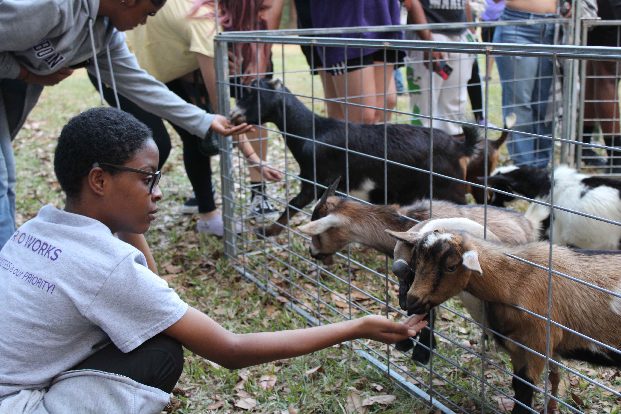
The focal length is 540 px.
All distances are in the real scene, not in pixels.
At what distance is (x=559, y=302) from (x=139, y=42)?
3787 millimetres

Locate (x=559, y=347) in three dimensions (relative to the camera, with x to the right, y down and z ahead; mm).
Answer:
(970, 547, 2092)

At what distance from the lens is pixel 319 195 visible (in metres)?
3.99

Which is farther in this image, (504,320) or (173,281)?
(173,281)

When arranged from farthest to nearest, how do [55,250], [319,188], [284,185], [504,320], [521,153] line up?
[284,185] > [521,153] > [319,188] > [504,320] > [55,250]

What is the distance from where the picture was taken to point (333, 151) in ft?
12.7

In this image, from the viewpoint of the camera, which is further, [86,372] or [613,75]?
[613,75]

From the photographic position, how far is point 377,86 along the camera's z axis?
4.63 metres

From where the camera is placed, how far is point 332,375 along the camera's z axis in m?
2.76

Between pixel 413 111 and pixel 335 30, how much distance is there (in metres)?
1.45

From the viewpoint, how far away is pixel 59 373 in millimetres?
1766

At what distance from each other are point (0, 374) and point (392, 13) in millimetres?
3998

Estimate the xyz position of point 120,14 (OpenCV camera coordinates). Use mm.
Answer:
(-1029, -1040, 2910)

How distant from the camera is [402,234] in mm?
2184

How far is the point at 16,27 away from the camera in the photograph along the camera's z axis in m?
2.51

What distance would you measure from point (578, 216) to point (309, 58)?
2.54m

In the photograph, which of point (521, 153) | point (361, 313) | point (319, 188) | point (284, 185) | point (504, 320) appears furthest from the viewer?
point (284, 185)

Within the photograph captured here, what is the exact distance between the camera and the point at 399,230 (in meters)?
2.83

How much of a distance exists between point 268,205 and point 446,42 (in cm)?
311

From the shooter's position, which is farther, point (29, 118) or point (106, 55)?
point (29, 118)

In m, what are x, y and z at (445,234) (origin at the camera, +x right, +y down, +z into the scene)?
(0.50, 0.10, 1.98)

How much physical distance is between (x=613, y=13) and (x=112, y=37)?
4.96m

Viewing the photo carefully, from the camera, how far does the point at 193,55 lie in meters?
4.27
